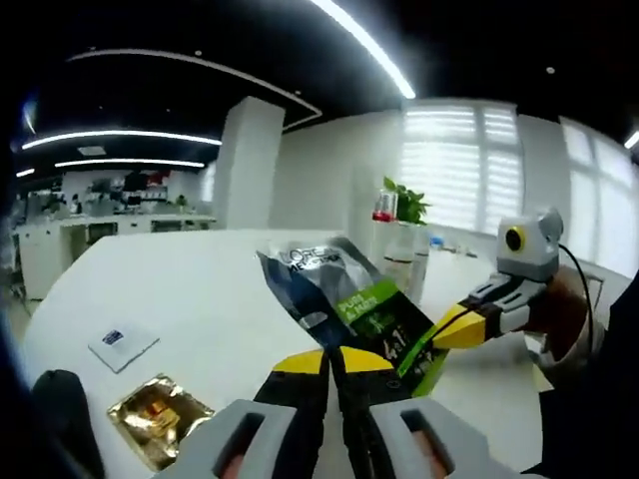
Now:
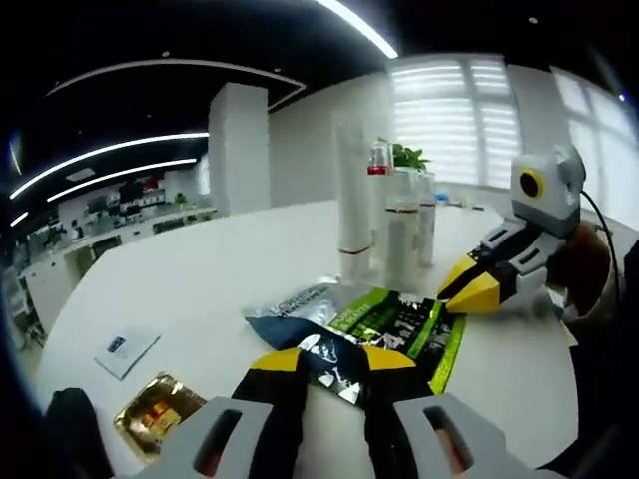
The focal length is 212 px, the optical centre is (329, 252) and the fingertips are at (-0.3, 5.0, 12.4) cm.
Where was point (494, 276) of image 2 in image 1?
[480, 314]
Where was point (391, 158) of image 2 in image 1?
[395, 206]
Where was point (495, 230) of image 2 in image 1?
[482, 285]
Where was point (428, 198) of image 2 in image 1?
[423, 248]
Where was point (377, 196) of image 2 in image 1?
[378, 241]
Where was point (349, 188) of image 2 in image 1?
[352, 221]
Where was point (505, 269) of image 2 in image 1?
[490, 308]
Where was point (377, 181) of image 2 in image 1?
[380, 227]
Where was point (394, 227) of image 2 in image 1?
[389, 272]
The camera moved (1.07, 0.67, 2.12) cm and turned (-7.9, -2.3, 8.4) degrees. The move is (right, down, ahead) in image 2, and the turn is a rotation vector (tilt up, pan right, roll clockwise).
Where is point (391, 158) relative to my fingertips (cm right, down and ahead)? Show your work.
Match in image 1: (395, 206)
Lens distortion: small
With the camera's turn undone = (395, 206) rotated by (7.9, 2.3, -8.4) degrees = (397, 163)
Disparity in x = 397 - 391 = 6 px, too small to triangulate
Depth ≈ 26.8 cm
Right of the camera ≈ 8.8 cm
Down from the camera ≈ -13.3 cm
Offset = (right, down, depth) - fingertips = (8.8, -13.3, 26.8) - (-0.3, 5.0, 12.4) = (9.1, -18.3, 14.4) cm
Would closing now pinch that exact spot? no
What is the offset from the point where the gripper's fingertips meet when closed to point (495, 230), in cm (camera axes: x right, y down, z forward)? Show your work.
Match in image 1: (482, 285)
Lens distortion: too large to triangulate
Depth ≈ 17.3 cm
Right of the camera ≈ 17.7 cm
Down from the camera ≈ -2.4 cm
Offset = (right, down, depth) - fingertips = (17.7, -2.4, 17.3) - (-0.3, 5.0, 12.4) = (18.0, -7.4, 4.9) cm
Would closing now pinch that exact spot? no
